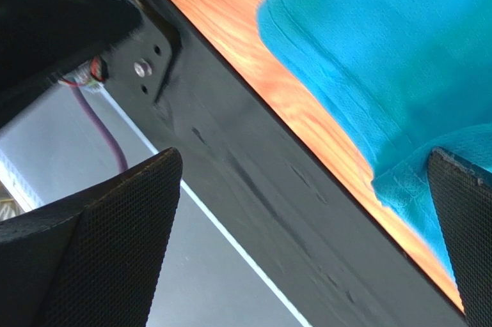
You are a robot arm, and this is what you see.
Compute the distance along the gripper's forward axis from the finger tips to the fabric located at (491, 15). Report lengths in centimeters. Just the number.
3.6
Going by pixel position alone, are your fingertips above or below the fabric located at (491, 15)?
below
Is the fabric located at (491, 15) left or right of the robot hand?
right
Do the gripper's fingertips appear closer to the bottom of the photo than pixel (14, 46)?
yes
